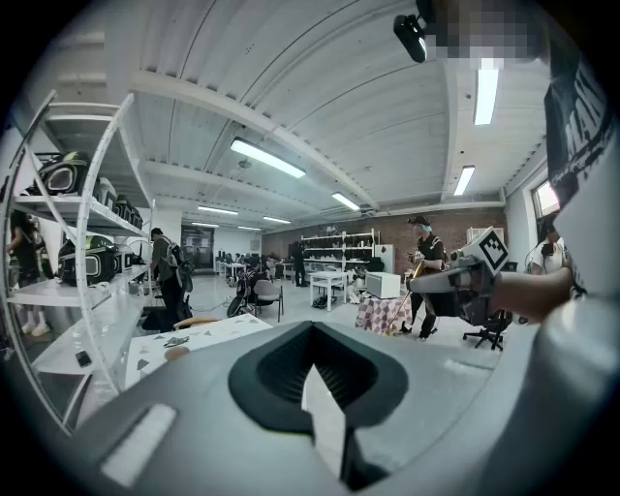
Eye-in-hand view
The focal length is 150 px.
Query: Give me the depth of the spot at pixel (388,263).
Result: 12.1 ft
Query: How far is the spot at pixel (403,233) to the spot at pixel (333,305)?
Result: 9.5 ft
Query: Is the spot at pixel (403,233) nearer than 10 ft to the camera or not? True or false?
Result: false
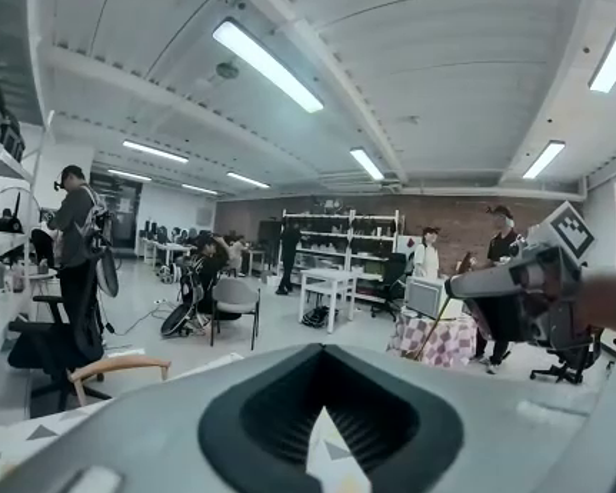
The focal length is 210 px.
Query: Give me the depth of the spot at pixel (170,75).
Result: 6.0 ft
Query: How far is the spot at pixel (422,119) to the spot at pixel (305,37)?
Result: 5.9 ft
Query: Is the spot at pixel (252,80) nearer than 4 ft to the camera or not? True or false?
Result: false
